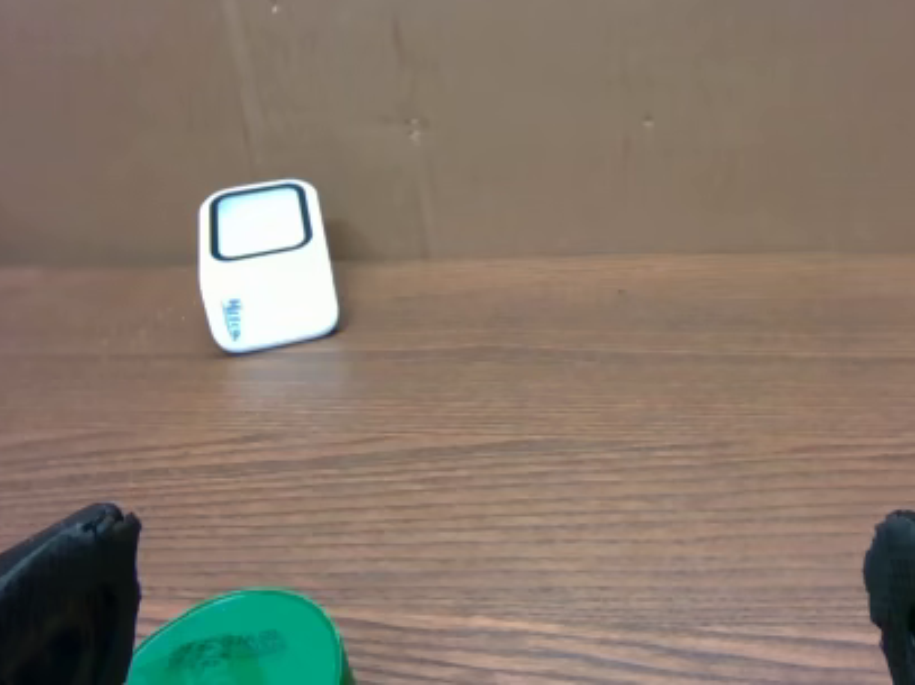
remaining fingertip advance to the green lid? I need it in cm.
Answer: approx. 7.3cm
Estimate the sideways and vertical offset of the green lid from the gripper's line of sight. I need it in cm.
Answer: 7.7cm to the left, 10.9cm down
